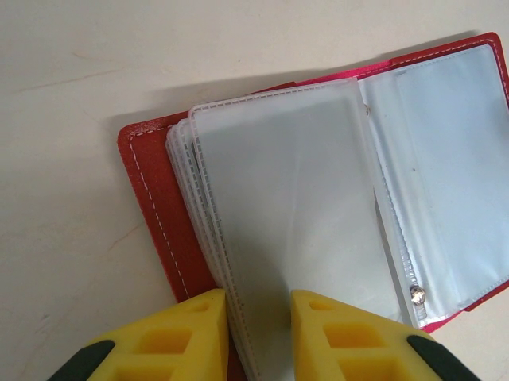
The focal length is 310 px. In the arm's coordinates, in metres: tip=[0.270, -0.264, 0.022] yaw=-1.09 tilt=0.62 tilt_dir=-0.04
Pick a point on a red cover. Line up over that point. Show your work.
Red cover: pixel (141, 148)
Where the gripper would land: (260, 306)
Error right in the picture ≈ -0.034 m
Error up in the picture ≈ 0.047 m
Picture right, in the arm's axes = (cos(yaw), sin(yaw)) = (cos(-1.09), sin(-1.09)) = (0.462, -0.887)
Picture up, in the arm's axes = (-sin(yaw), cos(yaw)) = (0.887, 0.462)
Move = error right * picture right + error up * picture up = -0.034 * (0.462, -0.887) + 0.047 * (0.887, 0.462) = (0.026, 0.052) m
New position = tip + move = (0.270, -0.264) + (0.026, 0.052) = (0.296, -0.212) m
Distance to move = sqrt(0.026^2 + 0.052^2) = 0.058 m
Lined up to begin with (within 0.02 m)? 0.058 >= 0.02, so no
